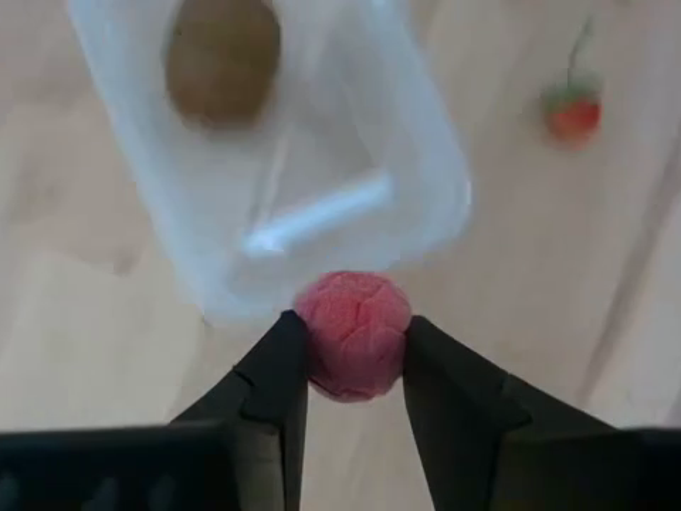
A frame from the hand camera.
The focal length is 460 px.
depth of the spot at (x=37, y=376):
225 millimeters
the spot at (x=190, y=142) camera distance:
233 millimeters
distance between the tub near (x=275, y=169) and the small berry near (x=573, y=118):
153 millimeters
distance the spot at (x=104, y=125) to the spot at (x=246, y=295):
115 millimeters
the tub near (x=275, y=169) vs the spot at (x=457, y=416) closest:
the spot at (x=457, y=416)
